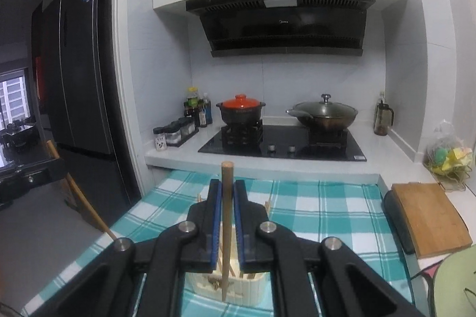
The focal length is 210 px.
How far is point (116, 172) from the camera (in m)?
0.98
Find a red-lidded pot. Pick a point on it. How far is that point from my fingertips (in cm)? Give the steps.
Where the fingertips would meet: at (227, 187), depth ≈ 12.9 cm
Red-lidded pot: at (242, 109), depth ≈ 97.1 cm
Ahead = object depth − fingertip depth = 97.1 − 12.9 = 84.2 cm
Right of the fingertips ≈ 7.3 cm
Down from the fingertips ≈ -12.7 cm
Distance = √(ahead² + right² + down²) = √(84.2² + 7.3² + (-12.7)²) = 85.5 cm
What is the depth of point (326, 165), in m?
0.74
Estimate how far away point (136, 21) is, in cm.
81.9
